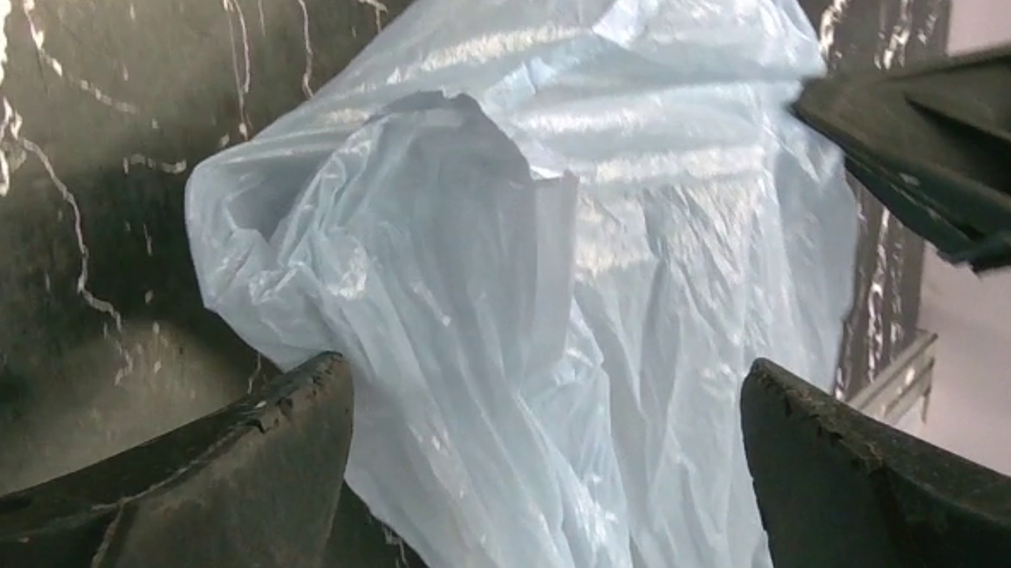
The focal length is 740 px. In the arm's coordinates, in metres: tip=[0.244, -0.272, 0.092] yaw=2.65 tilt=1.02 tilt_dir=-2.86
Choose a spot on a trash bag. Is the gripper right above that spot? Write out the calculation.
Trash bag: pixel (536, 219)
Going straight down, the gripper lands at: (514, 364)
Offset right in the image ≈ -0.002 m
Offset up in the image ≈ 0.032 m
Image right, in the arm's axes = (cos(yaw), sin(yaw)) = (cos(2.65), sin(2.65)) = (-0.882, 0.472)
Image up, in the arm's axes = (-sin(yaw), cos(yaw)) = (-0.472, -0.882)
Move = offset right × image right + offset up × image up = -0.002 × (-0.882, 0.472) + 0.032 × (-0.472, -0.882) = (-0.013, -0.029) m
New position = tip + move = (0.244, -0.272) + (-0.013, -0.029) = (0.231, -0.301) m
Distance to move = √((-0.013)² + (-0.029)²) = 0.032 m
Lined up (within 0.02 m)? 0.032 ≥ 0.02, so no
